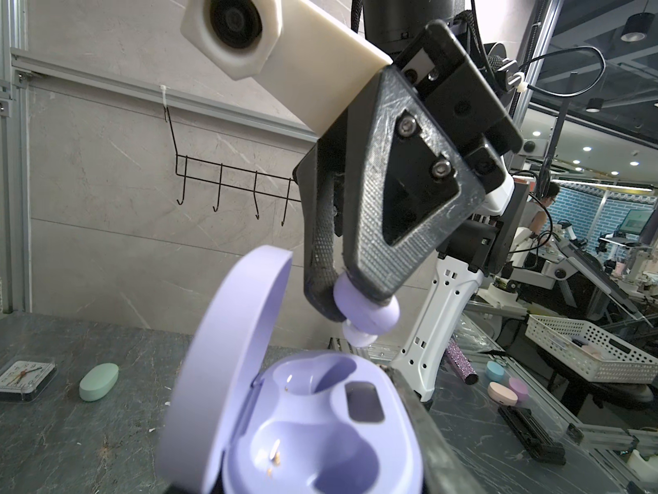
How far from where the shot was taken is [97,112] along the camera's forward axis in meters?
0.55

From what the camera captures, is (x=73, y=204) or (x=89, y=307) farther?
(x=89, y=307)

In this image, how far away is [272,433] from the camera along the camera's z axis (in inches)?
2.56

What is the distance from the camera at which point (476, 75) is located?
0.11 metres

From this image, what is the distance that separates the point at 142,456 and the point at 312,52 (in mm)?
520

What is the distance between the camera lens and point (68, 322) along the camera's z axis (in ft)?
1.94

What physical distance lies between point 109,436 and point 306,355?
1.653ft

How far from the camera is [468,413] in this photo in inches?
24.57

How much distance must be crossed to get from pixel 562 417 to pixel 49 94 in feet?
4.30

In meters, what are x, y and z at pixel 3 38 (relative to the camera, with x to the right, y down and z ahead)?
(-0.587, -0.350, 0.470)

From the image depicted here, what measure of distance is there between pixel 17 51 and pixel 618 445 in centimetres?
142.7

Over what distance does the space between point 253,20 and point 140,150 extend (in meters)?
0.61

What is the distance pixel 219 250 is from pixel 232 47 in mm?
598

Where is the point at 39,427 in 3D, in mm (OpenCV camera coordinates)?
(-411, 239, 398)

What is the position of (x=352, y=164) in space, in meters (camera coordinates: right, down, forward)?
(0.008, -0.027, 0.094)

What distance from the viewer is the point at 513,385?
714mm

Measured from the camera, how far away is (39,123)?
0.54 meters

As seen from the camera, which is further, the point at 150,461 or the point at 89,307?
the point at 89,307

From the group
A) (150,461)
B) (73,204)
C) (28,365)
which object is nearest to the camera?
(150,461)

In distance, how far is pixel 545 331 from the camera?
1.08 meters

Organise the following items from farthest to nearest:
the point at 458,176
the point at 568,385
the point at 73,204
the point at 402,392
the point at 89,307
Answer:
the point at 568,385 > the point at 89,307 > the point at 73,204 > the point at 458,176 > the point at 402,392

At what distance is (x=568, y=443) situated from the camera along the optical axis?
61.1 centimetres

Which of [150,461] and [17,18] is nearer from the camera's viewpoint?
[150,461]
